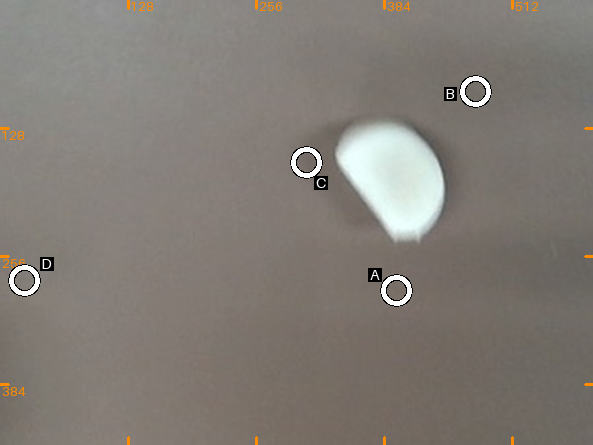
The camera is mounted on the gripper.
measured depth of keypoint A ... 0.447 m
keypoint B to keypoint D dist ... 0.278 m
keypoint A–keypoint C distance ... 0.092 m
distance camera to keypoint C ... 0.429 m
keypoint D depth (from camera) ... 0.446 m
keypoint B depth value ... 0.419 m
